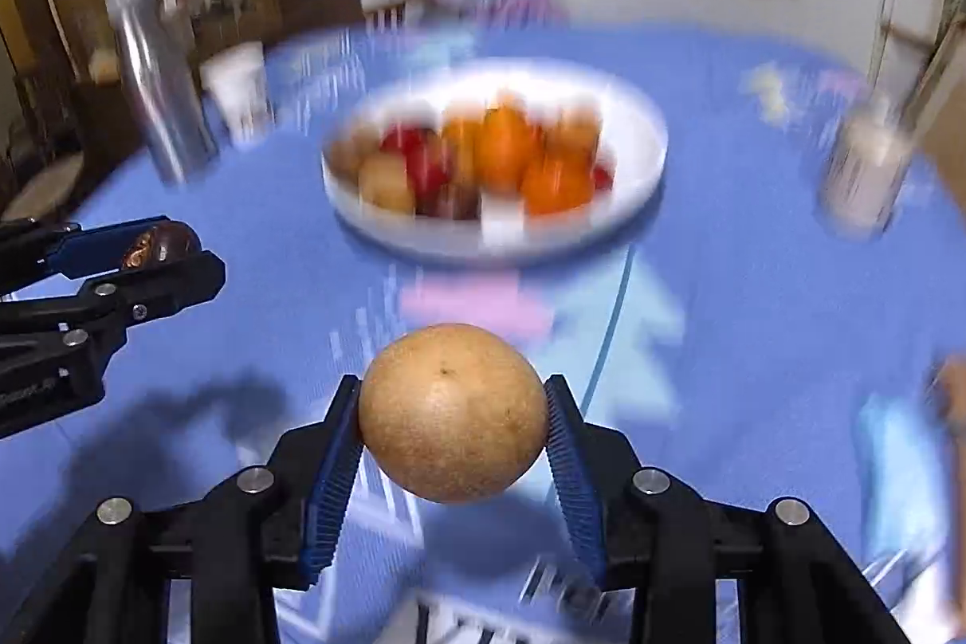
Query: Between the wide white plate located at <636, 135> and the image centre, which has the smaller pixel x-coordinate, the object or the centre?
Result: The centre.
Query: Of the two upright gridlines in a rule-of-thirds overlay, which one, right or left, is more distant from the wide white plate located at <636, 135>?
Result: Left.
